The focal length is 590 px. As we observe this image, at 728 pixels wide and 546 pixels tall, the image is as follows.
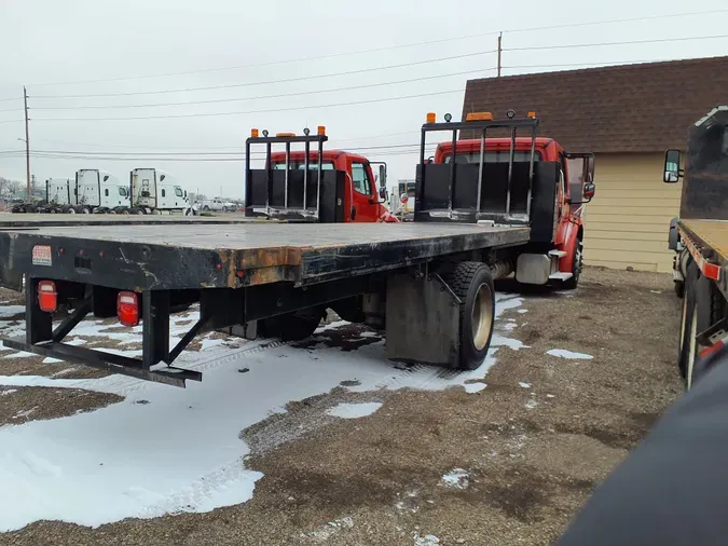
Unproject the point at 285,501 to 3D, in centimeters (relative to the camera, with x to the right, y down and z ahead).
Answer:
(-42, 122, 312)

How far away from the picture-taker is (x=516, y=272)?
30.0 ft

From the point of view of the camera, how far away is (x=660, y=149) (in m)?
14.5

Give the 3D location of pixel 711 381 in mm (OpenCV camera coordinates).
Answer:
(536, 167, 902)

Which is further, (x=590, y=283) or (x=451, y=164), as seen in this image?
(x=590, y=283)

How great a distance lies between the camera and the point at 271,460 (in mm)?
3586

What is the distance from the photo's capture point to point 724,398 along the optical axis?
0.84m

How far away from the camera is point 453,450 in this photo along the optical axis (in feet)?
12.4

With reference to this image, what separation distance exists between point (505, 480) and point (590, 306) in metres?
6.60

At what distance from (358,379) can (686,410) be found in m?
4.41

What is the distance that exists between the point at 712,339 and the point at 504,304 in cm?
614

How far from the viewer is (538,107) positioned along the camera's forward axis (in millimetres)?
16734

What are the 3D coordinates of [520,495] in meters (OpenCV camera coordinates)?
(0.86, 1.23, 3.23)

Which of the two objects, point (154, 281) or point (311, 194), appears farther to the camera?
point (311, 194)

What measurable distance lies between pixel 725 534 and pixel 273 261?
7.94 ft

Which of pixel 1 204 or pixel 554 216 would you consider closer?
pixel 554 216

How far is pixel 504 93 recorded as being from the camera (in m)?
17.6

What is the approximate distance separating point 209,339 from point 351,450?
309 cm

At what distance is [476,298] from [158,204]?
33909mm

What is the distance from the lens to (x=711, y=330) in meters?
3.48

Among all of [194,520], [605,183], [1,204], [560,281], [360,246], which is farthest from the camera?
[1,204]

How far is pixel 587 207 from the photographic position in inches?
618

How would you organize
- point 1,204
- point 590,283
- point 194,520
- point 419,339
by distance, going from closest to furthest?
point 194,520 → point 419,339 → point 590,283 → point 1,204
